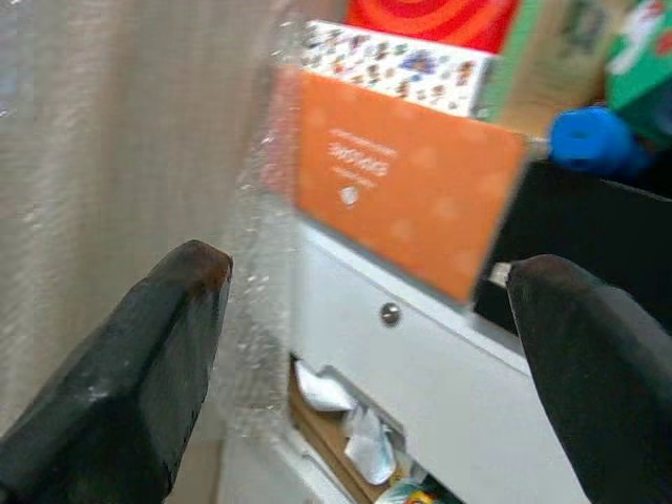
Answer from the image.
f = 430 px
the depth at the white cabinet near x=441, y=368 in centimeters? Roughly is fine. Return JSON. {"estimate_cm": 38}
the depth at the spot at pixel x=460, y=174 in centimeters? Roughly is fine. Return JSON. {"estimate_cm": 33}
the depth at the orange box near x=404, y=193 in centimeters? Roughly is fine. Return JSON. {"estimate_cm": 36}
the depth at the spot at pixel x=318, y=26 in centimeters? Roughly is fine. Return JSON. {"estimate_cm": 43}
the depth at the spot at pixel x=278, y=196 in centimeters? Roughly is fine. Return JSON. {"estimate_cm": 45}
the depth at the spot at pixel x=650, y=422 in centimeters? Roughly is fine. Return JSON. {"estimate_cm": 6}
